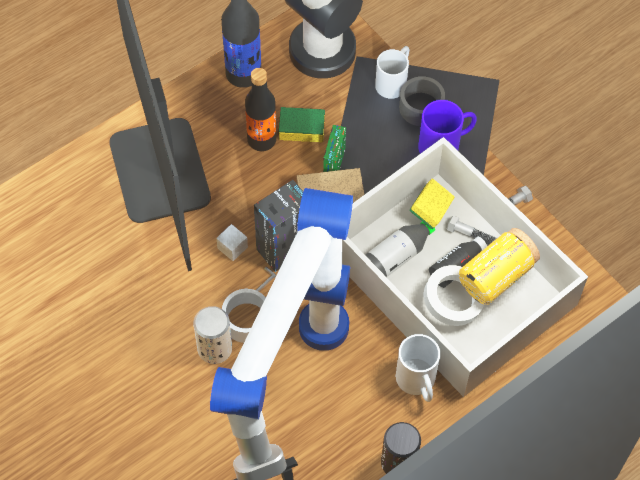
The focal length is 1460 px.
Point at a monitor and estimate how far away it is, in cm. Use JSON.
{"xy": [142, 155], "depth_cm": 297.6}
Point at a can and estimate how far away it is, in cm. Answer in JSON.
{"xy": [213, 335], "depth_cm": 266.3}
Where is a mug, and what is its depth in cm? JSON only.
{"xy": [392, 72], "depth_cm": 308.3}
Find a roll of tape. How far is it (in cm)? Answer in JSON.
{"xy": [439, 307], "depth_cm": 274.4}
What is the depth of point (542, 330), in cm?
278.7
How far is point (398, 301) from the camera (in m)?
2.717
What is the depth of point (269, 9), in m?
4.087
